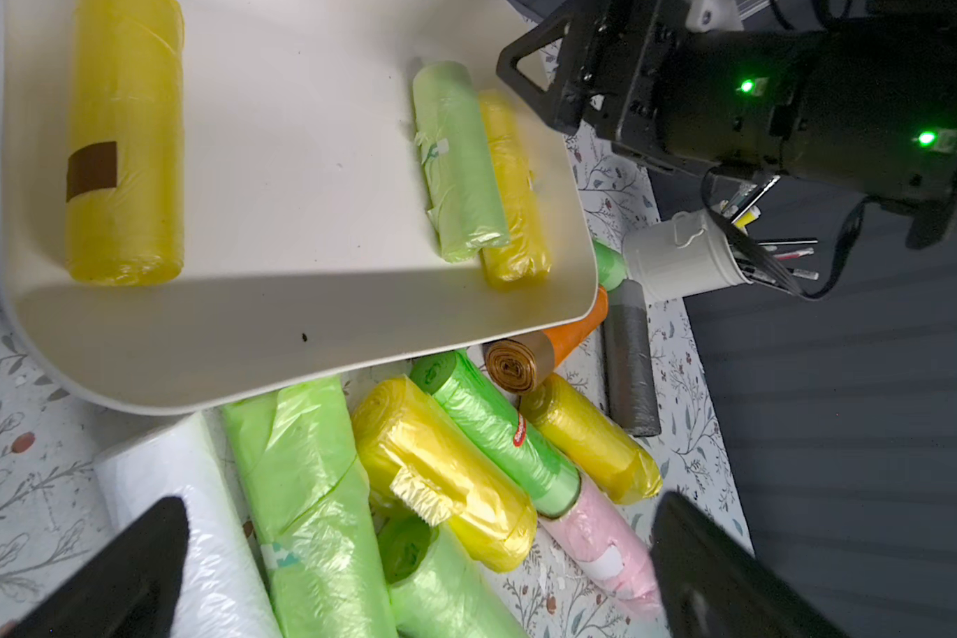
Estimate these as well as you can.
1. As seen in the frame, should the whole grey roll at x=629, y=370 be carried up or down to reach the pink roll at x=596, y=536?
down
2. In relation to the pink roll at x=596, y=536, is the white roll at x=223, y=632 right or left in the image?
left
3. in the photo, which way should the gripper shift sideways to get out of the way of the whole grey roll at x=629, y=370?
left
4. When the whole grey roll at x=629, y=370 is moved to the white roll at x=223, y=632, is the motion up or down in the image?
down
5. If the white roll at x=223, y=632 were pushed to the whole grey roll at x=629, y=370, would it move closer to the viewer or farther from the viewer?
farther
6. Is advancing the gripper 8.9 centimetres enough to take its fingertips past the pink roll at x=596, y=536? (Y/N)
N
